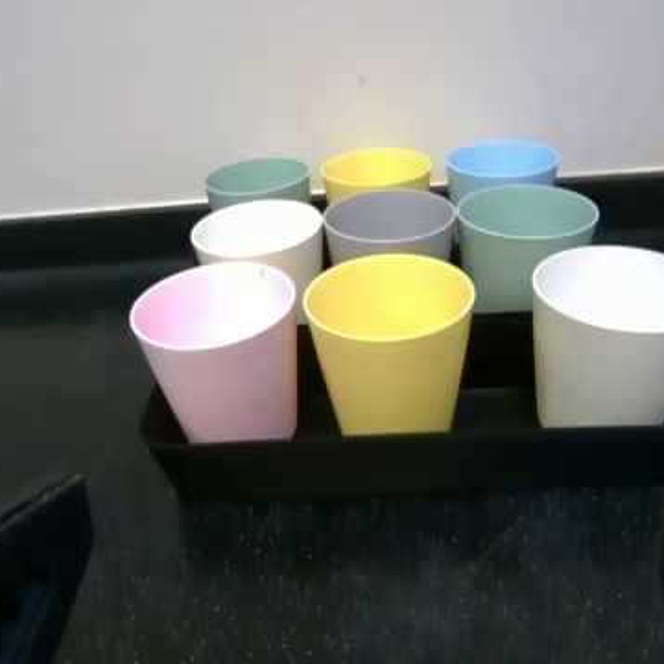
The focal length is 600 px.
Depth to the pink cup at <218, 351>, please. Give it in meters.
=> ~0.262 meters
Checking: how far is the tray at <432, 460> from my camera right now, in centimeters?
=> ~28.7 centimeters
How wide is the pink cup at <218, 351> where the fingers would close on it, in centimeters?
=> ~7.2 centimeters
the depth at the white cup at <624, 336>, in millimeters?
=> ~259 millimeters
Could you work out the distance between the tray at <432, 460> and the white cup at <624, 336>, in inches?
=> ~4.1 inches
